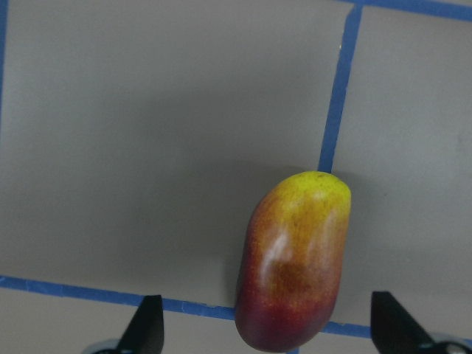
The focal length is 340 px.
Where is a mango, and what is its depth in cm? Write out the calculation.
Position in the image: (287, 287)
Endpoints: (243, 253), (341, 269)
Span in pixels = √((341 - 243)² + (269 - 253)²) = 99 px
Physical span ≈ 6.0 cm
Distance = focal length × physical span / span in pixels = 340 × 6.0 / 99 = 20.6 cm
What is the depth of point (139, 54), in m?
0.233
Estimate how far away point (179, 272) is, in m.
0.253
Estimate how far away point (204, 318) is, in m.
0.258
